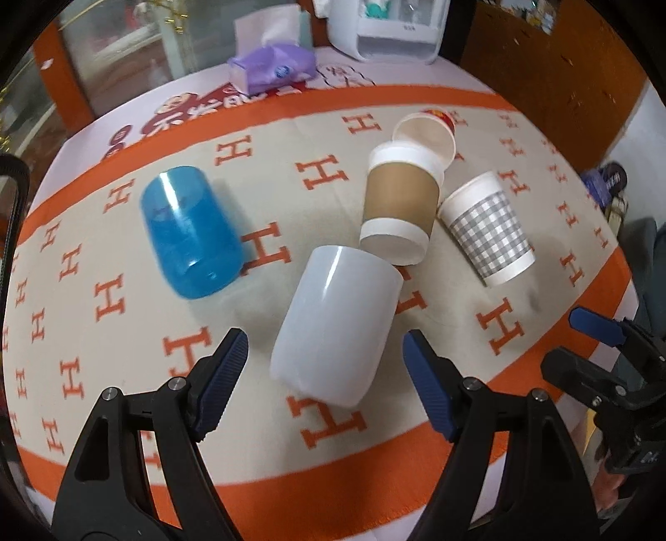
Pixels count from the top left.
The width across the white plastic cup near (x=336, y=326) works out to 6.3 cm.
As for the white plastic cup near (x=336, y=326) and the tissue pack near (x=281, y=64), the farther away is the tissue pack.
